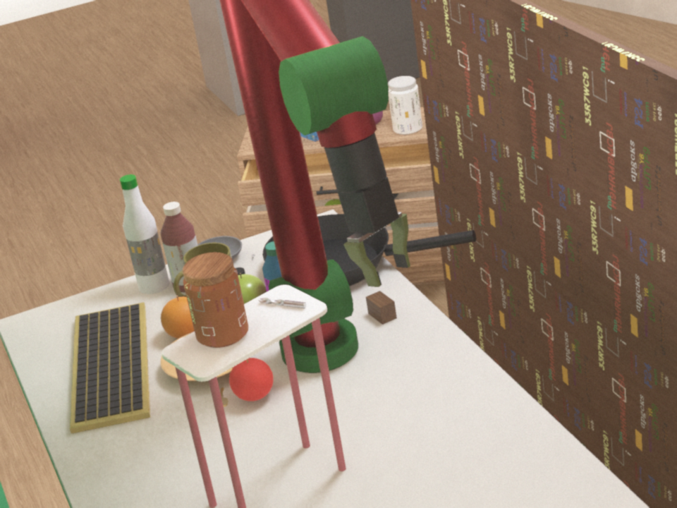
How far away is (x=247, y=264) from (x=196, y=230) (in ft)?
5.770

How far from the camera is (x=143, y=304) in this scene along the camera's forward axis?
96.00 inches

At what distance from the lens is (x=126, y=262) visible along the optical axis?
13.630 feet

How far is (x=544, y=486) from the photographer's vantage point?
1.858 meters

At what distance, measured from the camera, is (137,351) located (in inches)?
90.31

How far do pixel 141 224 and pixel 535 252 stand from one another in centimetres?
72.7

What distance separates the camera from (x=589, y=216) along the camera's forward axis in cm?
218.2

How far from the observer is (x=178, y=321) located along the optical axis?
2297mm

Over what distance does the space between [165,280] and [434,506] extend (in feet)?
2.789

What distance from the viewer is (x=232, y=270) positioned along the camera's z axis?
174.0 centimetres

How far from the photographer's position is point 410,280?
3.760m

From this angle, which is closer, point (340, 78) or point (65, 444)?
point (340, 78)

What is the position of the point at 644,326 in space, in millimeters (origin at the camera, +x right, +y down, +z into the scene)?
(494, 117, 2129)

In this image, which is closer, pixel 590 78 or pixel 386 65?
pixel 590 78

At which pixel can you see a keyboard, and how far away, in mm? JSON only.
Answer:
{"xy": [110, 368], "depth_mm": 2257}

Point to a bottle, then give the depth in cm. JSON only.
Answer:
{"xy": [176, 240], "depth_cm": 242.8}

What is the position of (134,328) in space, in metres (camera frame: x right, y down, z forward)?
(-0.366, 0.133, 2.362)

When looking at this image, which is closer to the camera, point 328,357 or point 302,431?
point 302,431

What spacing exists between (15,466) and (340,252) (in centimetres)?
124.1
